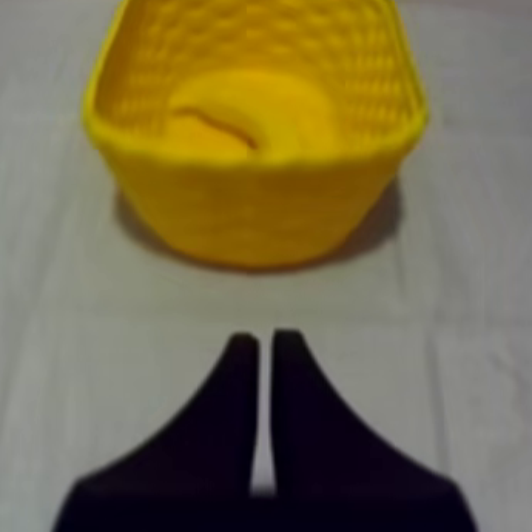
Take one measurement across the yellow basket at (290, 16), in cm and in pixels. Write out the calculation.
True size ~ 17.5 cm
Edges: (84, 112), (426, 112)
Apparent size = 426 - 84 = 342 px
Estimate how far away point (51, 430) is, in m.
0.29
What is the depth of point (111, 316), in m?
0.34
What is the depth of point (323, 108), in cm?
45.3
